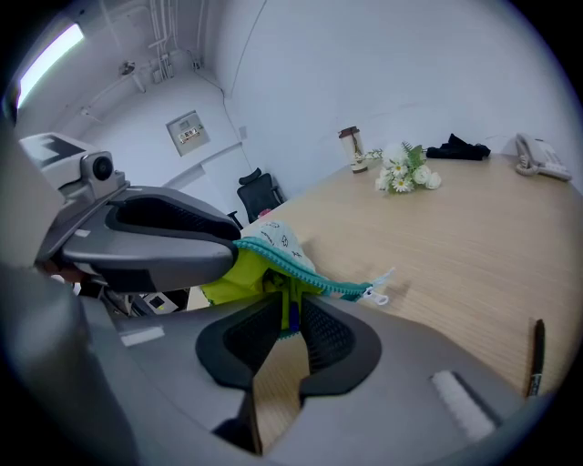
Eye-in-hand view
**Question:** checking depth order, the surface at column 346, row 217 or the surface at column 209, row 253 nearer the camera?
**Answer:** the surface at column 209, row 253

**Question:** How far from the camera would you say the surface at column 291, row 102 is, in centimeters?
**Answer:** 82.6 cm

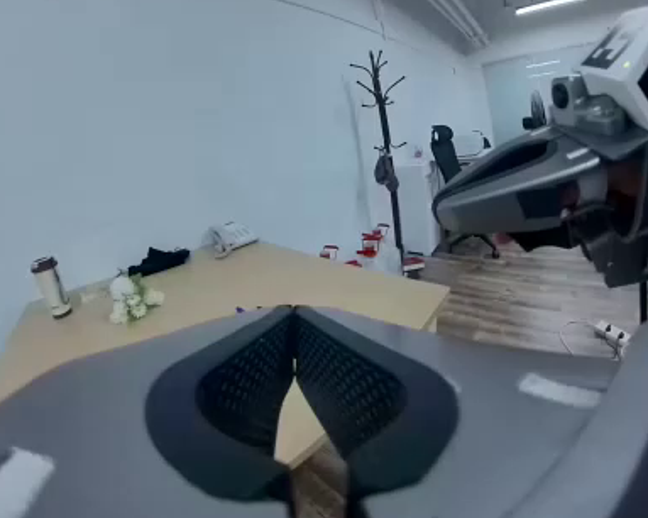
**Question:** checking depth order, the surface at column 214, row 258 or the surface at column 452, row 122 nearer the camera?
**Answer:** the surface at column 214, row 258

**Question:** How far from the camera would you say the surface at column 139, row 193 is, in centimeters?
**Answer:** 87.1 cm

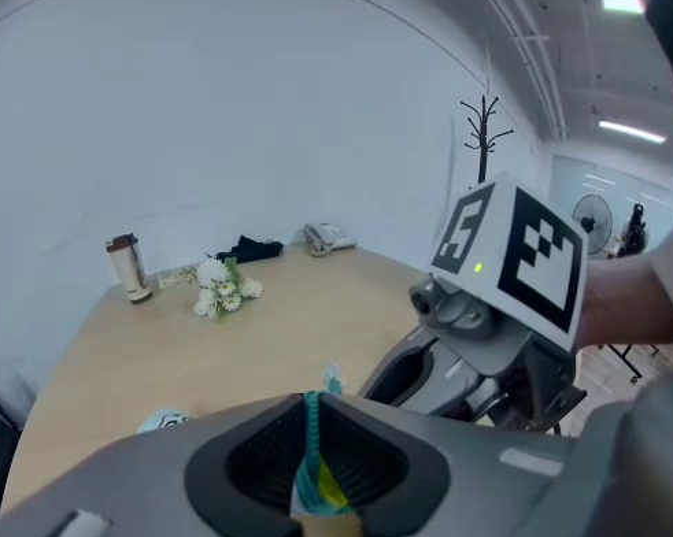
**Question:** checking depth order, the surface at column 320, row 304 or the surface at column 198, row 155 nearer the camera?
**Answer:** the surface at column 320, row 304

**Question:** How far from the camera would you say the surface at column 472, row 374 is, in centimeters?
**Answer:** 8.6 cm

